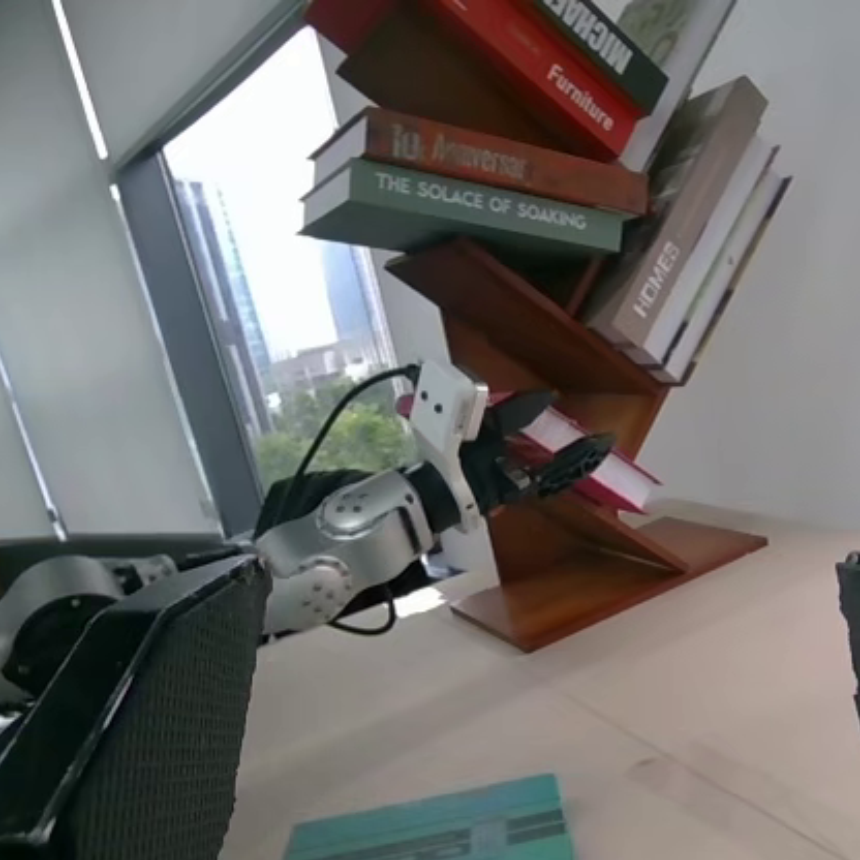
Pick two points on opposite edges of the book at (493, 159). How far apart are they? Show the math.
Real size: about 24.8 cm
Edges: (326, 143), (641, 174)
Size in the image = sqrt((641 - 326)^2 + (174 - 143)^2) = 317 px
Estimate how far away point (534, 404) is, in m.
0.585
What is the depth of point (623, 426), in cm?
75.5
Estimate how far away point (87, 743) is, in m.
0.062
